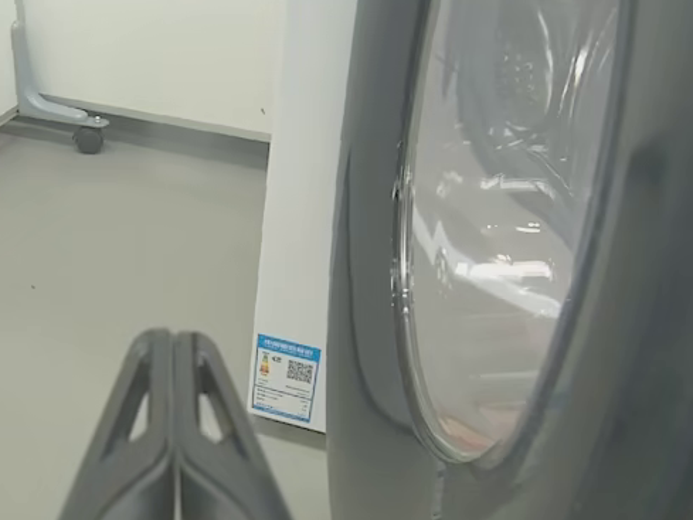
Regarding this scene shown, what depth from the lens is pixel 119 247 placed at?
89.7 cm

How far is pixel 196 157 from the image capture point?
1136 millimetres

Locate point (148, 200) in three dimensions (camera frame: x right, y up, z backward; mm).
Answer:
(-295, 89, -1006)

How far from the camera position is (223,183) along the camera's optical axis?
1091mm

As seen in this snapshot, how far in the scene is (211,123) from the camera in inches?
44.07

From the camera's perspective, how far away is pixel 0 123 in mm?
1093

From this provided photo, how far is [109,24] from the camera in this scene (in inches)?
41.25

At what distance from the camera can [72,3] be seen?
1.04m

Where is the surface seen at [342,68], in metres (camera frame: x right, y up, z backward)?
(-0.003, 0.132, -0.484)

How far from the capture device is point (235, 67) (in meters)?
1.06

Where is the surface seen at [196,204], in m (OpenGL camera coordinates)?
(-0.222, 0.083, -1.018)

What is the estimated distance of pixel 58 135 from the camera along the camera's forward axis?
1.13 meters
